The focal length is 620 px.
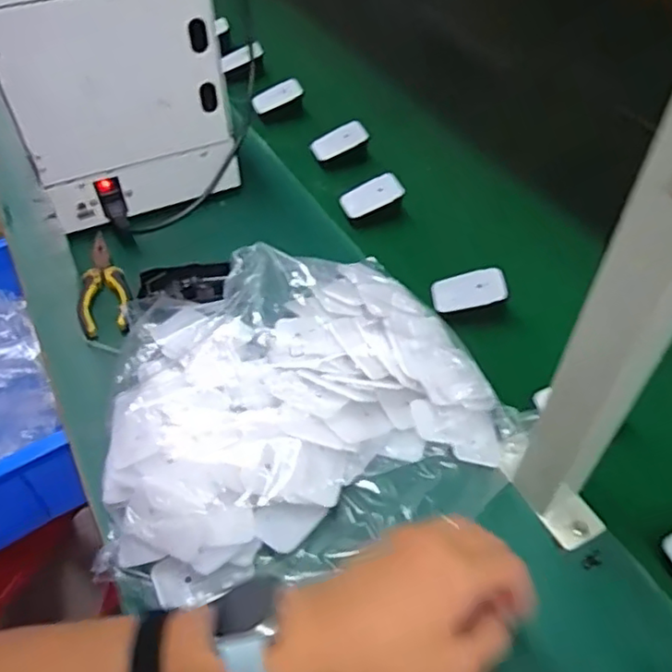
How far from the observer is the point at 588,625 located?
44.7 cm

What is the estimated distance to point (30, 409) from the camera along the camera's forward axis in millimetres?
796

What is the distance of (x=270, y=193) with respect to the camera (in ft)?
2.52

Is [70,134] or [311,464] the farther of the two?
[70,134]

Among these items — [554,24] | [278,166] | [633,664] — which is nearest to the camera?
[633,664]

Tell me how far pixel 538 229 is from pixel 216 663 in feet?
2.03

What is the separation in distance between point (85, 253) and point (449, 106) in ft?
4.44

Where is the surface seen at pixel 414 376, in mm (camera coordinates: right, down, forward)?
(67, 34, 533)

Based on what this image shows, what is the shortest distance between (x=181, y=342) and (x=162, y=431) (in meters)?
0.11

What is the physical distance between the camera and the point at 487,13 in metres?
1.64

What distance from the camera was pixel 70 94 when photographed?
0.61 meters

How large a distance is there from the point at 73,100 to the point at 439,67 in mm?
1373

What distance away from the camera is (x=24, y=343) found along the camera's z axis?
31.11 inches

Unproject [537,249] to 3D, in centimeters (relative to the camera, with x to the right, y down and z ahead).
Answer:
(24.8, -10.6, 76.7)

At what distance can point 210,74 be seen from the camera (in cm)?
65.4

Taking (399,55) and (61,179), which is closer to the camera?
(61,179)

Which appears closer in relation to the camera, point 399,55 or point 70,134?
point 70,134

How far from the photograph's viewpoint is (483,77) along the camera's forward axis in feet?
5.74

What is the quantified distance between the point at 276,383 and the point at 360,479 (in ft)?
0.34

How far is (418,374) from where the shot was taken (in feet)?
1.75

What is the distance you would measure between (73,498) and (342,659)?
53.0 centimetres

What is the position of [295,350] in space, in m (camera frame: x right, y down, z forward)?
(-0.034, 0.012, 0.525)

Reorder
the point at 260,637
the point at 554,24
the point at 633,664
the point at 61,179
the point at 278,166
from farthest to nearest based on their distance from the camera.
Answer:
the point at 554,24, the point at 278,166, the point at 61,179, the point at 633,664, the point at 260,637
